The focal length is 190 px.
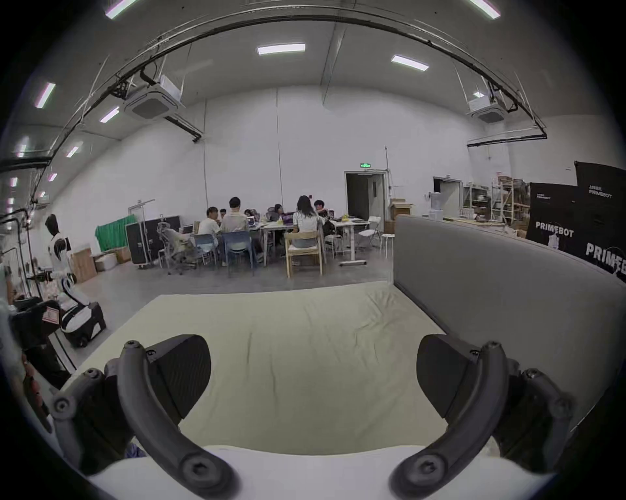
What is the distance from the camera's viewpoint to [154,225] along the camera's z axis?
13.199 feet

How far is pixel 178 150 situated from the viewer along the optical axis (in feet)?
16.06

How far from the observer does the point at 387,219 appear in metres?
6.20

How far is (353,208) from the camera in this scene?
22.599 feet

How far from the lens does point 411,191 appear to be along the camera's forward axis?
6.09m

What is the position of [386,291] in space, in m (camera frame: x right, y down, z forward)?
(0.508, 0.284, 1.202)

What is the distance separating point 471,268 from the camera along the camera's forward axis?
0.55 m

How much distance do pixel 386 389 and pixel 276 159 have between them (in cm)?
614.9

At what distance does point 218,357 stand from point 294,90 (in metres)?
7.32

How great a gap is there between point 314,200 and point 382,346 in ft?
18.21

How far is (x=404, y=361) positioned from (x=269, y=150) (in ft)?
20.47

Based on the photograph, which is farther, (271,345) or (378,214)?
(378,214)

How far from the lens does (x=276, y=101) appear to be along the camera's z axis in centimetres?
490.4

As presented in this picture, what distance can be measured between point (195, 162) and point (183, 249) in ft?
12.15

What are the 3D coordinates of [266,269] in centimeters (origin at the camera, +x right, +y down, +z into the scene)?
(-86.4, 35.1, 342.2)

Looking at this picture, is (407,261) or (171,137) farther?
(171,137)

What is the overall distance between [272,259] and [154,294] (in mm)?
2545

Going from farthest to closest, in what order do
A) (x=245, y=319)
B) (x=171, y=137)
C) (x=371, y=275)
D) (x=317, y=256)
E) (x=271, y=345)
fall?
1. (x=171, y=137)
2. (x=317, y=256)
3. (x=371, y=275)
4. (x=245, y=319)
5. (x=271, y=345)

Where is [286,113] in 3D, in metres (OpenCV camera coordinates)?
(-0.884, -4.550, 5.056)

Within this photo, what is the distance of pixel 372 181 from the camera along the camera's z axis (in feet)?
21.43

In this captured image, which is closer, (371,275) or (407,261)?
(407,261)

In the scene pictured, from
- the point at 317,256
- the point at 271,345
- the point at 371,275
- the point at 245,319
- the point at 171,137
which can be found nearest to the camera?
the point at 271,345

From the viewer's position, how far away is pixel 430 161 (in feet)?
19.21
